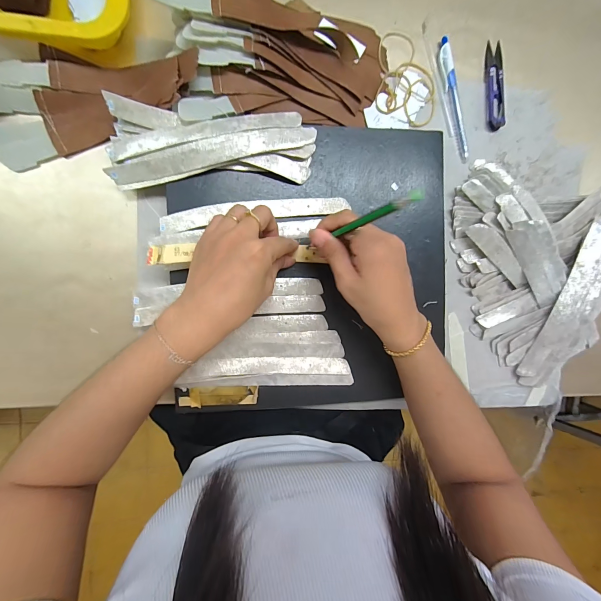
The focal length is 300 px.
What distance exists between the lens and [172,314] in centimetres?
24.7

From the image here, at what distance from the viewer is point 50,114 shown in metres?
0.297

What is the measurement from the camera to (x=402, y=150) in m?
0.328

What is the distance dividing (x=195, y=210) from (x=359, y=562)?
0.316 meters

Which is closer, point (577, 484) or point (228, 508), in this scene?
point (228, 508)

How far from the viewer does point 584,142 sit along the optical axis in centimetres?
38.4

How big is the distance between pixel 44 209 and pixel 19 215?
0.075ft

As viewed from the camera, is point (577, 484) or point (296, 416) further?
point (577, 484)

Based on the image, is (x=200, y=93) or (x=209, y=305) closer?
(x=209, y=305)

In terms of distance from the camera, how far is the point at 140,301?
31.1 centimetres

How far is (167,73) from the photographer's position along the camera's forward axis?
28.7 cm

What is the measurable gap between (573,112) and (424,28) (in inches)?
8.54

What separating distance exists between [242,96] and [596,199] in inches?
16.85

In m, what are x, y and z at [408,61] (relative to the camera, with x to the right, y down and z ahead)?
(0.124, -0.274, 0.344)

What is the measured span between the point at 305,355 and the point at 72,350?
255mm

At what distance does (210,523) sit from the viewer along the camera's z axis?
192 millimetres

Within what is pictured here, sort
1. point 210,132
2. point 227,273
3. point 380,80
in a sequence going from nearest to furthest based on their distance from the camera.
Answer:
point 227,273, point 210,132, point 380,80

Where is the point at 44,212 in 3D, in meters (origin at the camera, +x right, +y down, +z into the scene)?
(-0.267, -0.091, 0.312)

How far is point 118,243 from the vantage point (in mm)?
325

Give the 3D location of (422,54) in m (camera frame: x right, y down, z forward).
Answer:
(0.141, -0.283, 0.345)

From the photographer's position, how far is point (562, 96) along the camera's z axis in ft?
1.213

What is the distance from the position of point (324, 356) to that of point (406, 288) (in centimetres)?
12.0

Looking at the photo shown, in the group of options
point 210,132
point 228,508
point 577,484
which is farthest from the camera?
point 577,484
